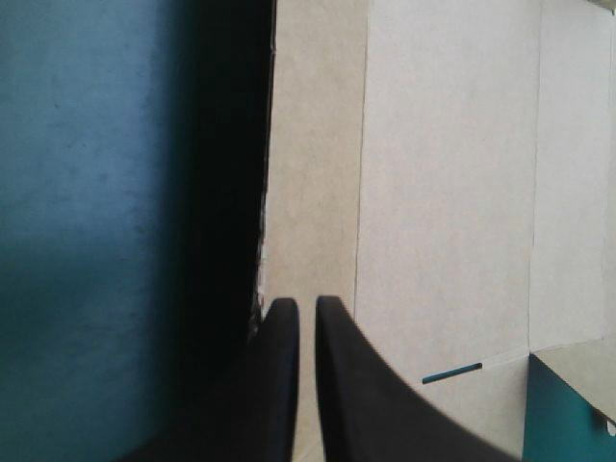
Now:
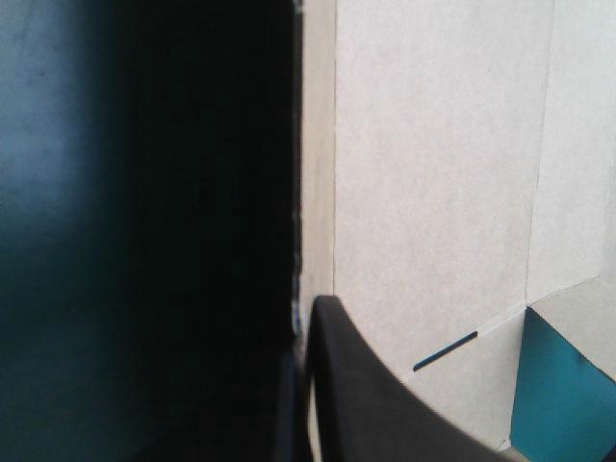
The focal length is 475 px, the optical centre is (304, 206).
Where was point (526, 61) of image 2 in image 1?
[515, 137]
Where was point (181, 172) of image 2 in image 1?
[253, 171]
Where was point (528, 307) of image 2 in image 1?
[532, 354]
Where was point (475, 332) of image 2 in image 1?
[480, 364]
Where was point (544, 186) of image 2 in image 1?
[539, 243]
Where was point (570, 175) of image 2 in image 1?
[564, 239]
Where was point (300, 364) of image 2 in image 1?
on the gripper
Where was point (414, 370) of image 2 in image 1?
[423, 382]
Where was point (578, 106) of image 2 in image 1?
[567, 181]
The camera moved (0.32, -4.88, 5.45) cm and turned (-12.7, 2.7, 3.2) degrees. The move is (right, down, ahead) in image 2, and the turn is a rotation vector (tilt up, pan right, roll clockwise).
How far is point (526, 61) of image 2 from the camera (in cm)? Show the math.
In image 1: (515, 137)
Lens distortion: small
Without the rotation = (515, 137) rotated by (12.7, -2.7, -3.2) degrees = (493, 15)
Parallax in y = 15 - 61 = -46 px
Pixels from centre = 15 - 206 = -191 px
Depth = (focal length * move down - pixels from centre * move ahead) / parallax = (475 * (-4.88) - (-191) * 5.45) / (-46) = (-2318 - (-1040.95)) / (-46) = -1277.05 / (-46) = 27.8 cm
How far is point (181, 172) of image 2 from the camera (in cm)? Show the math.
In image 1: (253, 171)
Lens distortion: small
Without the rotation = (253, 171) rotated by (12.7, -2.7, -3.2) degrees = (223, 65)
Parallax in y = 65 - 172 = -107 px
Pixels from centre = 65 - 206 = -141 px
Depth = (focal length * move down - pixels from centre * move ahead) / parallax = (475 * (-4.88) - (-141) * 5.45) / (-107) = (-2318 - (-768.45)) / (-107) = -1549.55 / (-107) = 14.5 cm
